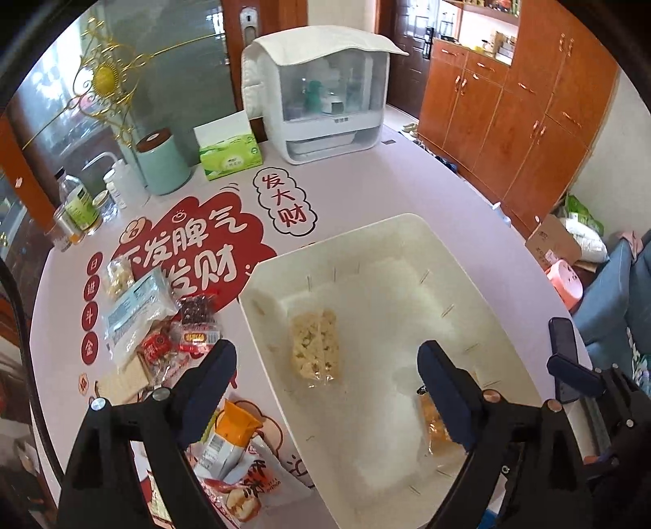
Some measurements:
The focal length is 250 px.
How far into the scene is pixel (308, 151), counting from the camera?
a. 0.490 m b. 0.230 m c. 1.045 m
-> a
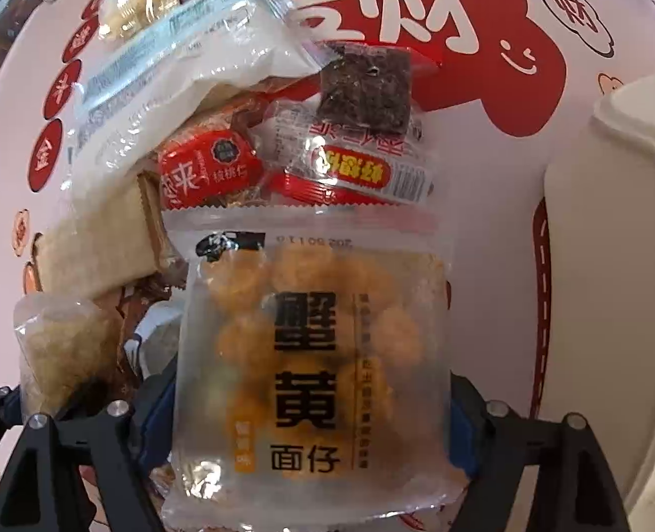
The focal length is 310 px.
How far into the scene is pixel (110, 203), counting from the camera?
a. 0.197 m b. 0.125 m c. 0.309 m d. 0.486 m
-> b
